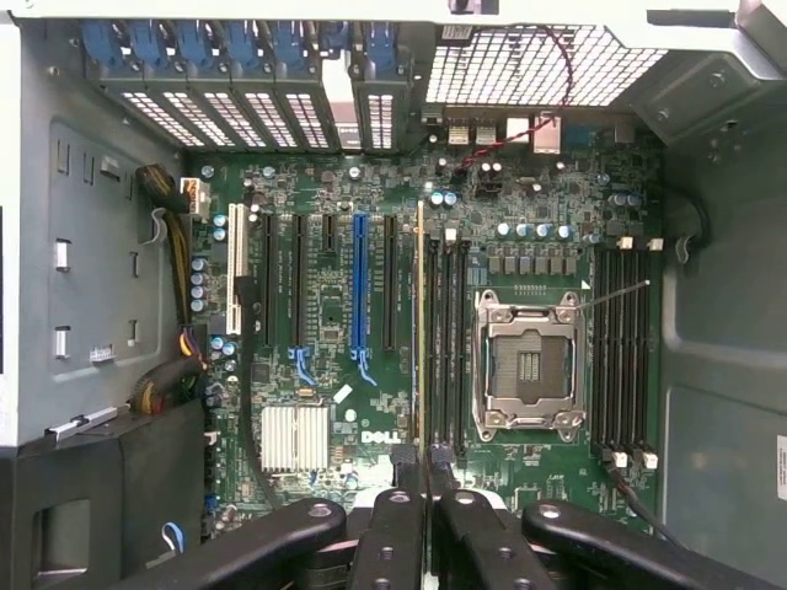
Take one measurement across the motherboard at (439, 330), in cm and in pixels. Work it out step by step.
Physical span ≈ 30.5 cm
Endpoints: (210, 334), (657, 328)
Span in the image = √((657 − 210)² + (334 − 328)²) = 447 px
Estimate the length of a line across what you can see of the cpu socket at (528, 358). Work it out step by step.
Physical span ≈ 8.2 cm
Endpoints: (528, 306), (528, 428)
Span in the image = 428 − 306 = 122 px
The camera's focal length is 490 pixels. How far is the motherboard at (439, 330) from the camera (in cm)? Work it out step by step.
Distance from the camera = focal length × physical span / span in the image = 490 × 30.5 / 447 = 33.4 cm
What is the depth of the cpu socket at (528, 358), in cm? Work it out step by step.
Distance from the camera = focal length × physical span / span in the image = 490 × 8.2 / 122 = 32.9 cm
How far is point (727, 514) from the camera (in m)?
0.268
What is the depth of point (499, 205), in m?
0.331
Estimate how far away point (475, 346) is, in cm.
32.7
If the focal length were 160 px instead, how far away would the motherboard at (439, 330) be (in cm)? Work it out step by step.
Distance from the camera = focal length × physical span / span in the image = 160 × 30.5 / 447 = 10.9 cm
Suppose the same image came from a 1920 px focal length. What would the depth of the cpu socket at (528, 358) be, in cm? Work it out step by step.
Distance from the camera = focal length × physical span / span in the image = 1920 × 8.2 / 122 = 129.0 cm
